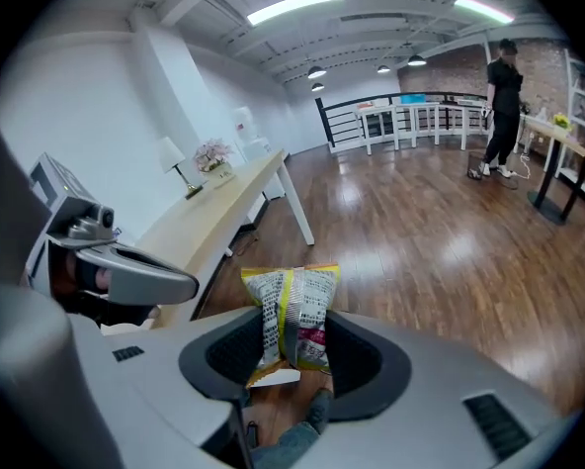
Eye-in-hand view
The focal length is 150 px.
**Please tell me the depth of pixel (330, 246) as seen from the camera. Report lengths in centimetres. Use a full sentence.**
The camera is separated from pixel (330, 246) by 111.3 centimetres.

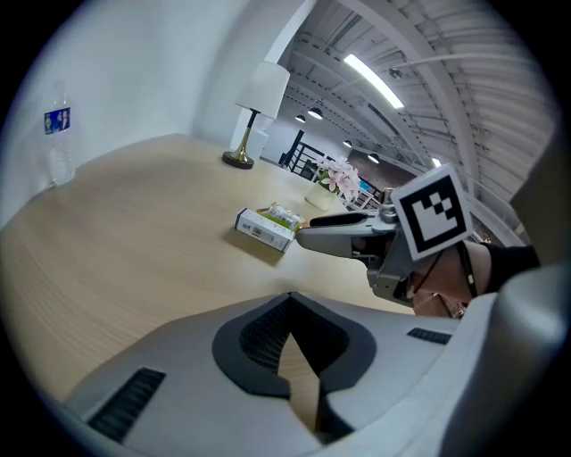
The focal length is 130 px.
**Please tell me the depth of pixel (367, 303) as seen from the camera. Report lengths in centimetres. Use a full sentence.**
The camera is separated from pixel (367, 303) by 22.8 centimetres.

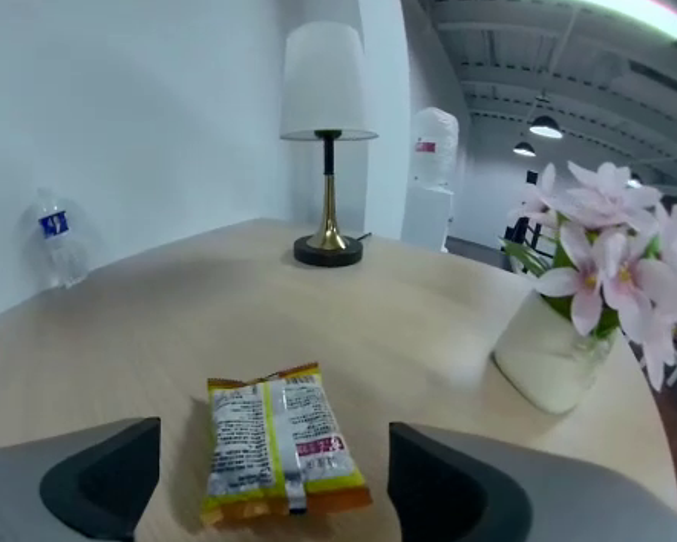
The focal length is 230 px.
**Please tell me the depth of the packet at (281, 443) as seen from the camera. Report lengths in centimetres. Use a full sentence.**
The camera is separated from the packet at (281, 443) by 9.6 centimetres.

